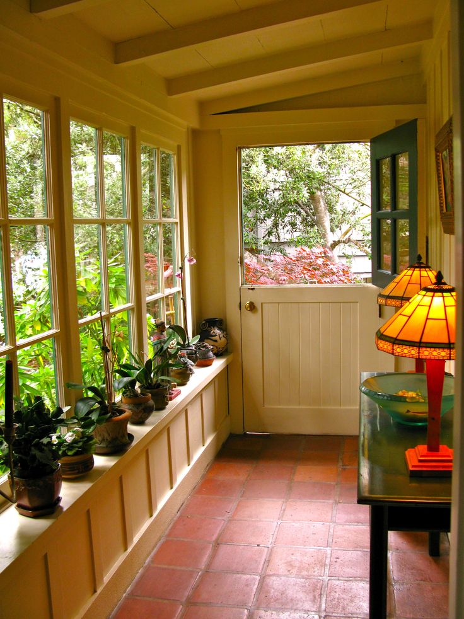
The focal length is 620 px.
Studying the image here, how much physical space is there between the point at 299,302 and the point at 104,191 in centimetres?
213

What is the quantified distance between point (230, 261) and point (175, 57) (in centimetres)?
173

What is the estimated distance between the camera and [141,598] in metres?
2.83

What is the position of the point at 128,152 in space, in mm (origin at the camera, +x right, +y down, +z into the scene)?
(-582, -882, 3490)

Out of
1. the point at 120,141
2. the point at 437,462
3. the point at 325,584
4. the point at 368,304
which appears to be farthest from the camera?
the point at 368,304

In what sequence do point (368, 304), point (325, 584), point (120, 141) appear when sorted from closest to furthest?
point (325, 584), point (120, 141), point (368, 304)

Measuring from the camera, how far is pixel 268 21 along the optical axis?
311cm

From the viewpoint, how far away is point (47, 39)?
8.27ft

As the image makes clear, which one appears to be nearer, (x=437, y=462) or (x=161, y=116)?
(x=437, y=462)

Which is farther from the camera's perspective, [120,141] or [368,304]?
[368,304]

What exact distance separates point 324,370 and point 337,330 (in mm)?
332

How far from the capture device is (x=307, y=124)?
4691 mm

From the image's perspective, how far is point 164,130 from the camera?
4051 mm

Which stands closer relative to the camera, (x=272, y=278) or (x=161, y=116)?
(x=161, y=116)

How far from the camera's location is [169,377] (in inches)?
135

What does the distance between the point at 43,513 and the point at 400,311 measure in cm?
144

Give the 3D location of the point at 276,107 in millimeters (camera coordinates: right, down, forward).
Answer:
(339, -1539, 4738)

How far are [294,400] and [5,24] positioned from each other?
3500 mm

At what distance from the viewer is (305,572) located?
3012 millimetres

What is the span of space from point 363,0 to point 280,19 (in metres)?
0.41

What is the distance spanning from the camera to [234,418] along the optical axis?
198 inches

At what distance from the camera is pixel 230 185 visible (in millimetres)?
4805

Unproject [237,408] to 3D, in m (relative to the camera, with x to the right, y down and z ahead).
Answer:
(0.05, 0.80, 5.02)
